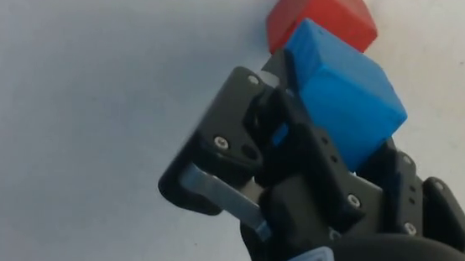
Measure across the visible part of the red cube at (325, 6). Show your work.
True span ≈ 6.1 cm
Endpoints: (273, 7), (366, 6)
Span in pixels = √((366 − 273)² + (7 − 6)²) = 93 px
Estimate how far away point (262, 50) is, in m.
0.371
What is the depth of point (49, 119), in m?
0.402
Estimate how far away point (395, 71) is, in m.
0.386
